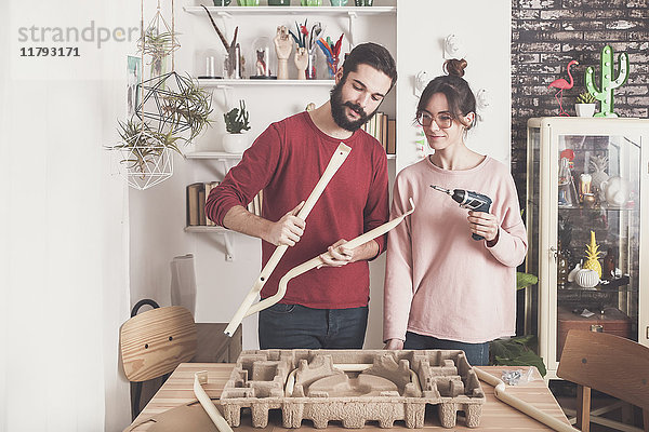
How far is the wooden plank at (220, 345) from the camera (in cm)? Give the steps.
Opposite edges: (196, 342), (242, 342)
Physical size ≈ 22.4 cm
Size in pixels = 242 - 196 = 46 px
Focal length ≈ 660 px
Distance = focal length * physical size / size in pixels = 660 * 22.4 / 46 = 321.4 cm
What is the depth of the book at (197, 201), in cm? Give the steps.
Opposite edges: (194, 183), (196, 226)
Physical size ≈ 25.9 cm
Size in pixels = sqrt((196 - 194)^2 + (226 - 183)^2) = 43 px
Distance = focal length * physical size / size in pixels = 660 * 25.9 / 43 = 397.5 cm
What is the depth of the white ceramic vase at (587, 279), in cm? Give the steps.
Opposite edges: (574, 279), (600, 279)
Physical size ≈ 14.7 cm
Size in pixels = 600 - 574 = 26 px
Distance = focal length * physical size / size in pixels = 660 * 14.7 / 26 = 373.2 cm
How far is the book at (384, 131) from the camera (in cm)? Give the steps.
Opposite edges: (387, 115), (386, 154)
Physical size ≈ 23.1 cm
Size in pixels = sqrt((387 - 386)^2 + (154 - 115)^2) = 39 px
Distance = focal length * physical size / size in pixels = 660 * 23.1 / 39 = 390.9 cm
